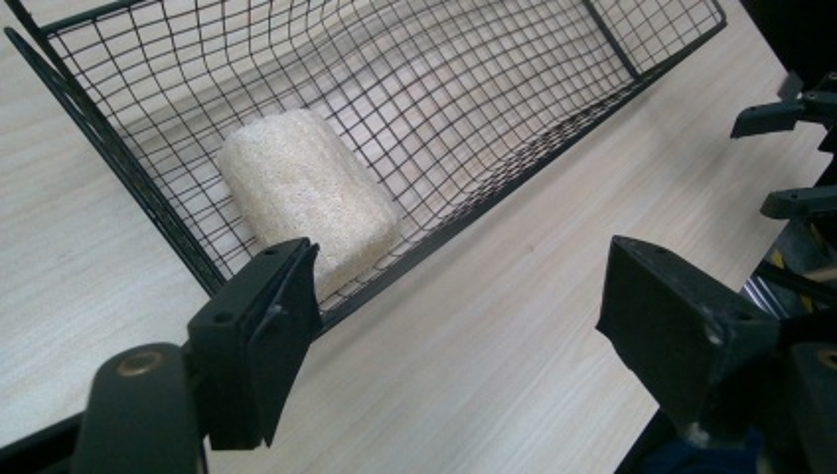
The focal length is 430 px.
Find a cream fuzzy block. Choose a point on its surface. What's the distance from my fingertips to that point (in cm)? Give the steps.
Where the fingertips would meet: at (455, 265), depth ≈ 11.4 cm
Cream fuzzy block: at (306, 192), depth ≈ 18.7 cm
Forward = object depth - fingertip depth = 18.7 - 11.4 = 7.3 cm
Right of the fingertips ≈ -5.8 cm
Down from the fingertips ≈ -2.7 cm
Distance = √(forward² + right² + down²) = √(7.3² + (-5.8)² + (-2.7)²) = 9.7 cm
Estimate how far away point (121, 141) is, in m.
0.215
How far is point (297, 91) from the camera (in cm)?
25.8
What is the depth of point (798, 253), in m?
1.389
